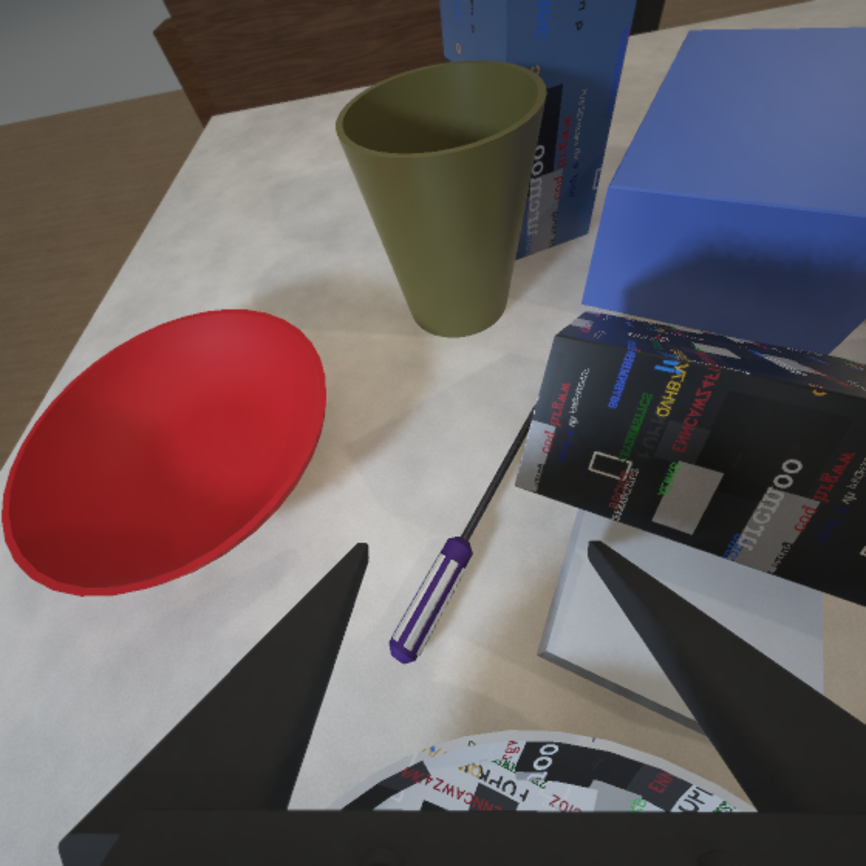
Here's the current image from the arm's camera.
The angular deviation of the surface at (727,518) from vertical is 38 deg.
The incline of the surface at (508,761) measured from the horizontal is 51 deg.
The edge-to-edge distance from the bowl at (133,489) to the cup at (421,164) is 56 mm.
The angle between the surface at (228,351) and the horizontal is 45 deg.
